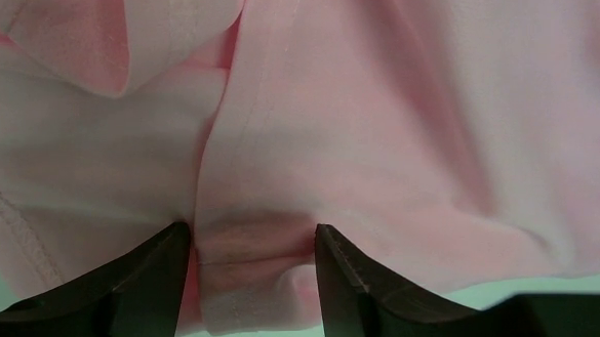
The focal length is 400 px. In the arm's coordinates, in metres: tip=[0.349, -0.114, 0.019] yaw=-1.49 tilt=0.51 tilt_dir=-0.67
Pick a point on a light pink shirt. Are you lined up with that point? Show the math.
Light pink shirt: at (396, 91)
Going straight down, the gripper lands at: (249, 231)
Offset right in the image ≈ 0.055 m
Offset up in the image ≈ 0.048 m
Image right, in the arm's axes = (cos(yaw), sin(yaw)) = (cos(-1.49), sin(-1.49)) = (0.081, -0.997)
Image up, in the arm's axes = (-sin(yaw), cos(yaw)) = (0.997, 0.081)
Move = offset right · image right + offset up · image up = 0.055 · (0.081, -0.997) + 0.048 · (0.997, 0.081) = (0.052, -0.051) m
Goal = tip + move = (0.349, -0.114) + (0.052, -0.051) = (0.401, -0.165) m
Length of the move = √(0.052² + (-0.051)²) = 0.073 m
Lined up (within 0.02 m)? 0.073 ≥ 0.02, so no
